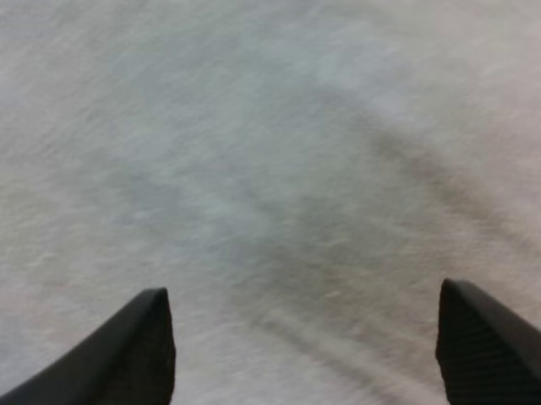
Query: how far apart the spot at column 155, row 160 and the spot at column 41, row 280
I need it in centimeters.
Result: 10
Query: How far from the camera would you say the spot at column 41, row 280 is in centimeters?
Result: 32
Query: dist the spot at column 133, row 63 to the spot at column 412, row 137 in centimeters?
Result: 18
